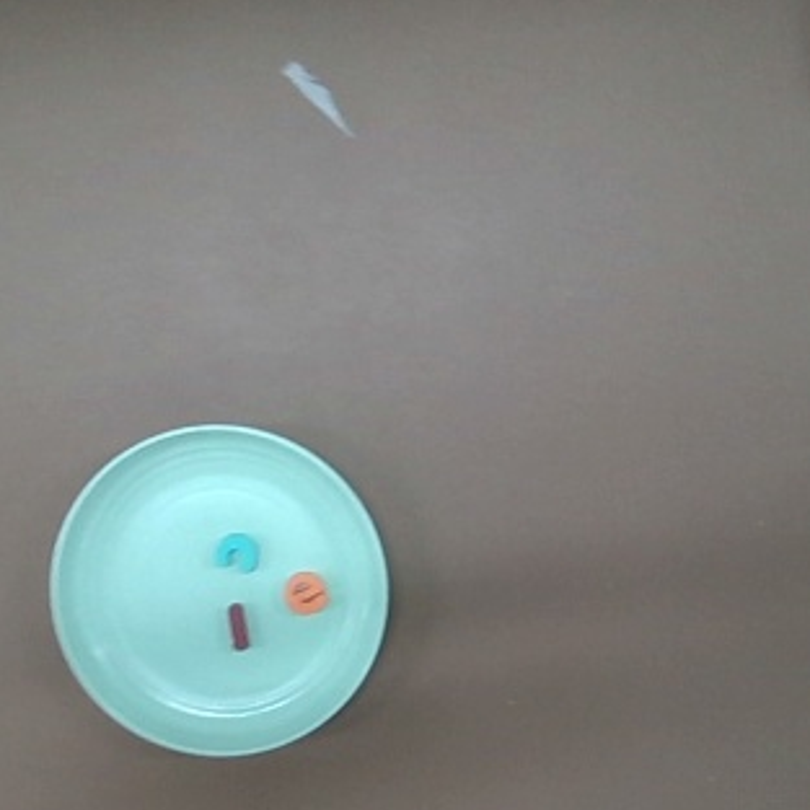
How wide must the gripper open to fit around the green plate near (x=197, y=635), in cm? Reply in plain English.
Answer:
For the green plate near (x=197, y=635), the width is 19.7 cm.
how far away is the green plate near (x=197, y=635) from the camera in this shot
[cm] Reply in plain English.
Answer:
The green plate near (x=197, y=635) sits 60.8 cm from the camera.
